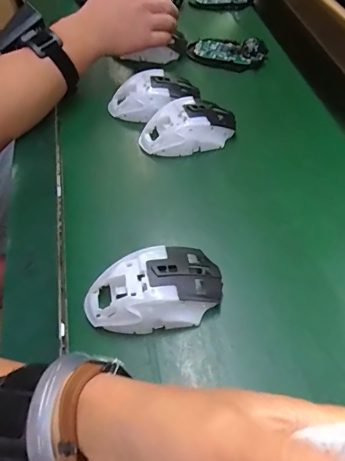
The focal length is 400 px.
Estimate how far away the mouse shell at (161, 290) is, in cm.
33.3
